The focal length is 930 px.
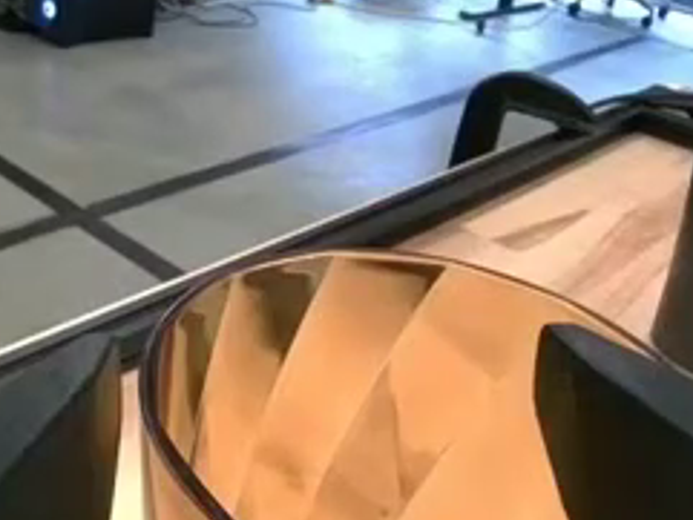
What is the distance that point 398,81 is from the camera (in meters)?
3.69

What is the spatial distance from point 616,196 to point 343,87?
295.6 cm

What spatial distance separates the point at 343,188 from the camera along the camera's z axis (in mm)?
2728

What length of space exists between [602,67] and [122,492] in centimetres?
437.4

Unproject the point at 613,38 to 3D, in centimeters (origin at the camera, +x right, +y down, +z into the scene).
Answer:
(137.1, -115.6, 496.2)

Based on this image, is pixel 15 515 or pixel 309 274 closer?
pixel 15 515

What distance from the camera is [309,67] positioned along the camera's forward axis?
12.144ft

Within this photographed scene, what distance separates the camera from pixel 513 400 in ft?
0.56

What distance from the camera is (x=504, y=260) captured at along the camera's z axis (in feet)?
1.81

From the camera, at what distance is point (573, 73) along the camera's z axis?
4233 millimetres

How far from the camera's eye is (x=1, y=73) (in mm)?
3106

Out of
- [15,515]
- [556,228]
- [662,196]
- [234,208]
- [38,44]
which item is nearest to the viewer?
[15,515]

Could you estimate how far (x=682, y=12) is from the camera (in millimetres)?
5036

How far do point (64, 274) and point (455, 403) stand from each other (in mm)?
1983

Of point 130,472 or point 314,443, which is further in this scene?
point 130,472

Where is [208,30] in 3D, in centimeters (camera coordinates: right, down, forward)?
(-60.1, -99.4, 393.8)

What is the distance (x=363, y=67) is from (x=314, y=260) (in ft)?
12.25

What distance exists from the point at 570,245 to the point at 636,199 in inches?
4.40

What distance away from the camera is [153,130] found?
113.23 inches

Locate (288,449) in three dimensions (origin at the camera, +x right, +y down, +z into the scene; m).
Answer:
(-0.011, 0.035, 0.174)

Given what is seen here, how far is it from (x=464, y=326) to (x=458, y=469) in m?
0.03

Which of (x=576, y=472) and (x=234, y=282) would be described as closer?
(x=576, y=472)

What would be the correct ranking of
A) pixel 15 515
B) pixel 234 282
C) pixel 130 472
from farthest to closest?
1. pixel 130 472
2. pixel 234 282
3. pixel 15 515
